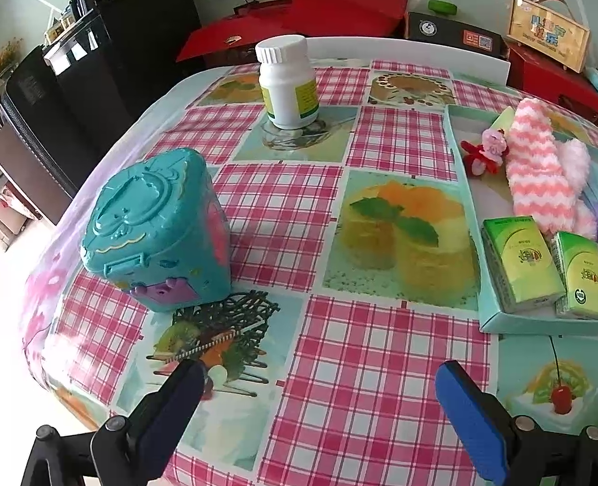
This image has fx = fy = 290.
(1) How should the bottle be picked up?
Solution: Grip it gently around its body, keeping it upright.
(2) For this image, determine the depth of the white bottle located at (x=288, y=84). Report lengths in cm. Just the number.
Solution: 25.6
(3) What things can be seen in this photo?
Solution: A table with a checked and food-patterned cover holds a teal container, a white bottle, and a shallow tray with two green packets, a pink-and-white striped fuzzy item and a small pink and red figure.
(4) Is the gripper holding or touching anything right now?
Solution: No, its fingers are open with nothing between them.
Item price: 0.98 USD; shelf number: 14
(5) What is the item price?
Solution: 0.98 USD
